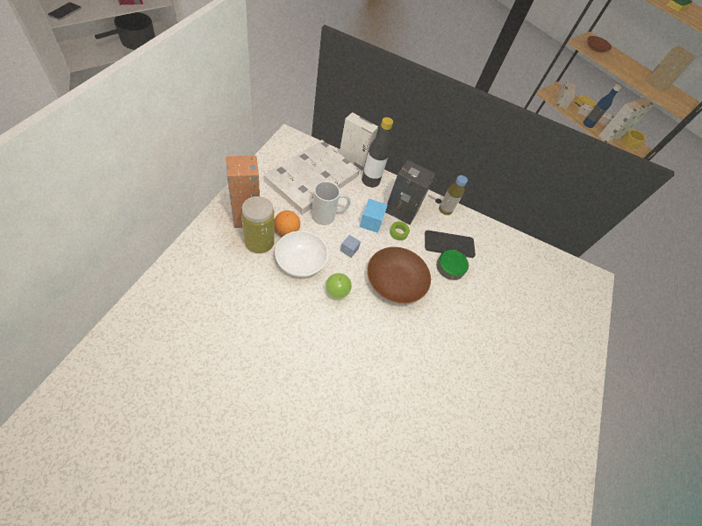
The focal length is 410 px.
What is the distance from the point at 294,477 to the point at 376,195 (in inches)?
31.52

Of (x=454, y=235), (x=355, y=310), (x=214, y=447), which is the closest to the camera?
(x=214, y=447)

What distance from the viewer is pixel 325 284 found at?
3.356 ft

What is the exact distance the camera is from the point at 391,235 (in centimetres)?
117.9

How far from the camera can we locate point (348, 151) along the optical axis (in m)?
1.277

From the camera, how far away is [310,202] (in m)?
1.165

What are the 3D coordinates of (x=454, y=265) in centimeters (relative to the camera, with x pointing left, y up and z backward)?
(-28.7, -0.6, -112.0)

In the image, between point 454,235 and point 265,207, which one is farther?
point 454,235

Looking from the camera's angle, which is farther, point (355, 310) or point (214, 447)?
point (355, 310)

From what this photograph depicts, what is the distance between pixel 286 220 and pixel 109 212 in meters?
0.426

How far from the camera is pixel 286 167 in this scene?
1221 mm

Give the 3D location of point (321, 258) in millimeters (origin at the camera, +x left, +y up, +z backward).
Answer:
(79, 13, -1086)

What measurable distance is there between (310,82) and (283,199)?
1591mm

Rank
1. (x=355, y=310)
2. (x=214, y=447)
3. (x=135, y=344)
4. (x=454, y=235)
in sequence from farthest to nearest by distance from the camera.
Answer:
(x=454, y=235) → (x=355, y=310) → (x=135, y=344) → (x=214, y=447)

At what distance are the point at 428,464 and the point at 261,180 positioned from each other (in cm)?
88.0

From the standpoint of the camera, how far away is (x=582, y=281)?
47.45 inches

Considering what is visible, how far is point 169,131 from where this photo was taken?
3.462 ft

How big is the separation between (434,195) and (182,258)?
0.776 m

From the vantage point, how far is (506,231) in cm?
126.6

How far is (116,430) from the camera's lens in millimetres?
813

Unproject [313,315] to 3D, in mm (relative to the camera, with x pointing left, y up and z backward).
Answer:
(93, -130, -1012)

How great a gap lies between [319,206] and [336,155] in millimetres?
263
